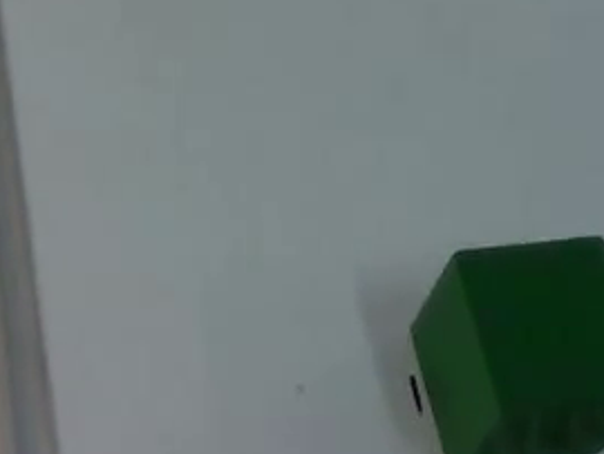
Taking depth into account, the surface at (329, 48) and the surface at (83, 48) are 8.7 centimeters apart.
The surface at (63, 414) and the surface at (260, 121) sit about 12.4 centimeters from each other.
The surface at (522, 443) is at a depth of 38.5 centimeters.
